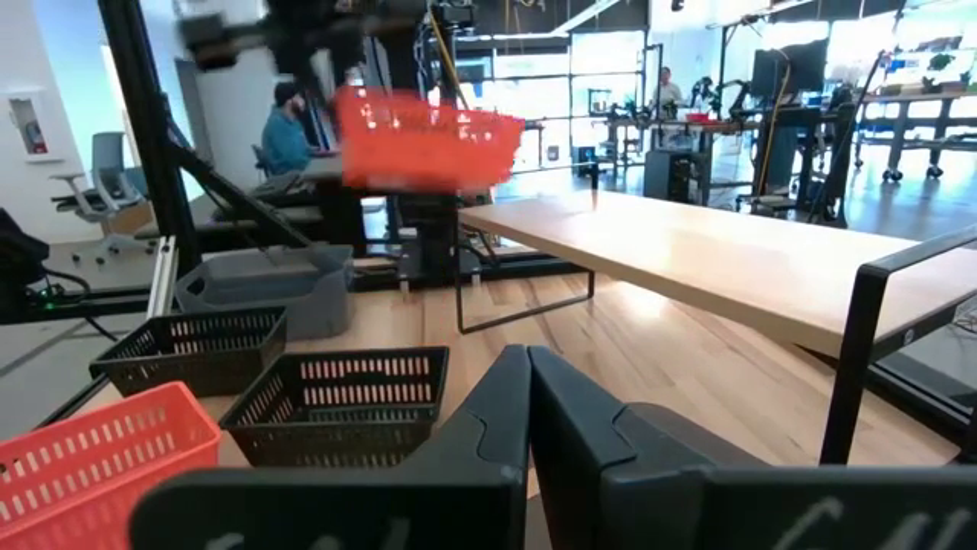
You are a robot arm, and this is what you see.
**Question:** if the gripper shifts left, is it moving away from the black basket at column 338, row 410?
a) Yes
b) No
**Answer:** b

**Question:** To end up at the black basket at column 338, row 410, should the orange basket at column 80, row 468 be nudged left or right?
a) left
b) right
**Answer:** b

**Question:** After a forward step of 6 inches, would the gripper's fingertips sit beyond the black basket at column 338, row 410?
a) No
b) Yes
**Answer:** a

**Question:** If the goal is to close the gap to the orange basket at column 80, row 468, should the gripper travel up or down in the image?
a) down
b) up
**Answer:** a

